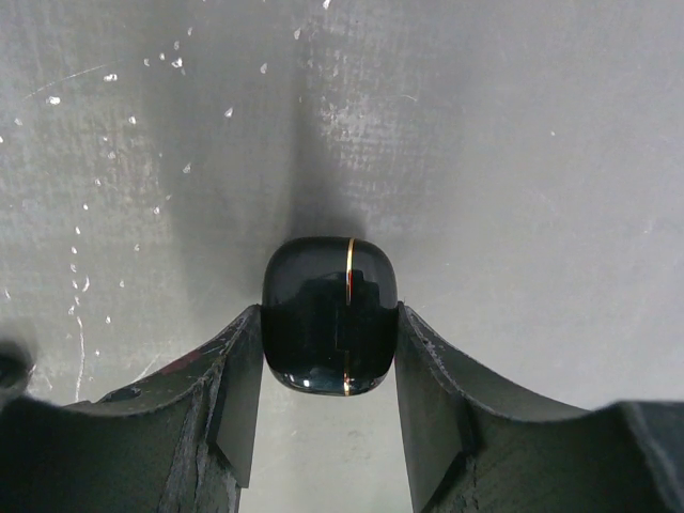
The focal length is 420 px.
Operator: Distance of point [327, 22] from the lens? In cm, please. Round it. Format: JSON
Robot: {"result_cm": 12}
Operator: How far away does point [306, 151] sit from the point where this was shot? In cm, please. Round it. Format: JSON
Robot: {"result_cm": 13}
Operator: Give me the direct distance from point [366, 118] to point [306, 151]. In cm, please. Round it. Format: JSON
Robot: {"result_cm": 2}
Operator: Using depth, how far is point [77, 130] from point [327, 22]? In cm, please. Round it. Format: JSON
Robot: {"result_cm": 7}
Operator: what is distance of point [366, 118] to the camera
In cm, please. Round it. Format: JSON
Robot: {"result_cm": 13}
